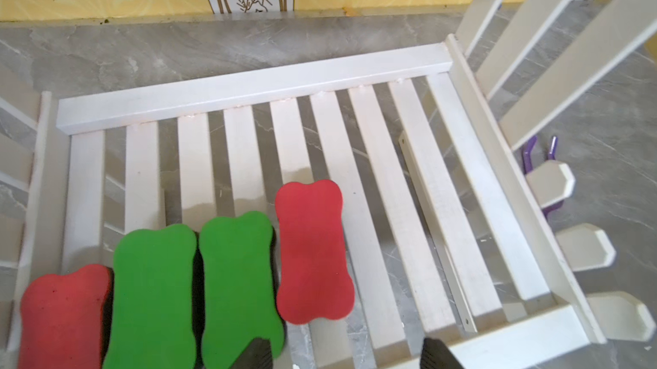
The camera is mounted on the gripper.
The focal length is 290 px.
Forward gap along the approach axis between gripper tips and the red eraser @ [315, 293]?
around 1.7 in
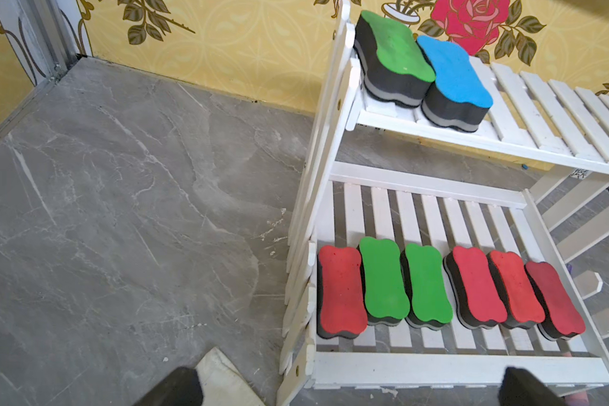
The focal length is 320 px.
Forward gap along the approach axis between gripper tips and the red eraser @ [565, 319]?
around 6.4 in
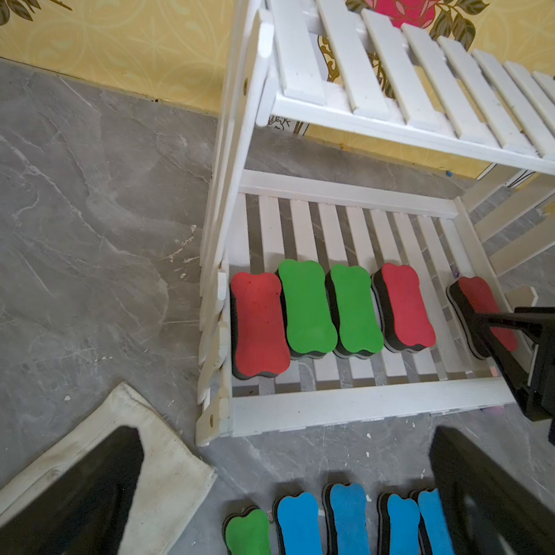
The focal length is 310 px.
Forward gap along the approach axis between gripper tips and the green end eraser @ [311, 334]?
around 4.5 in
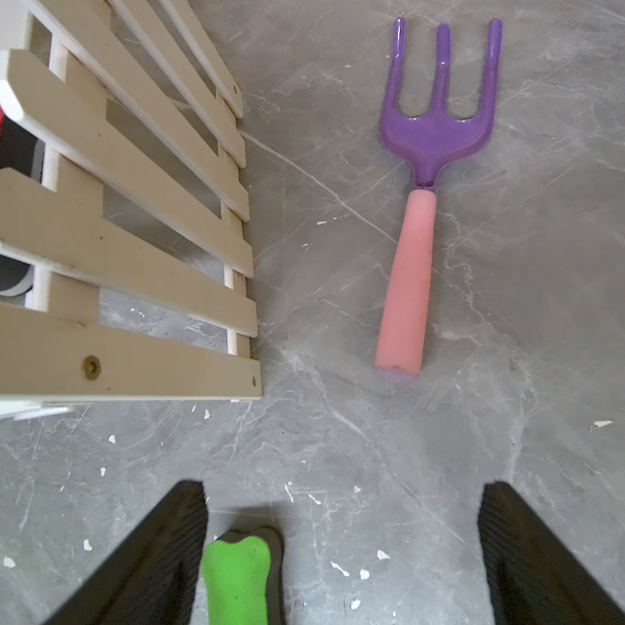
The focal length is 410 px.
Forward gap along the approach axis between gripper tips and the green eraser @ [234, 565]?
around 2.4 in
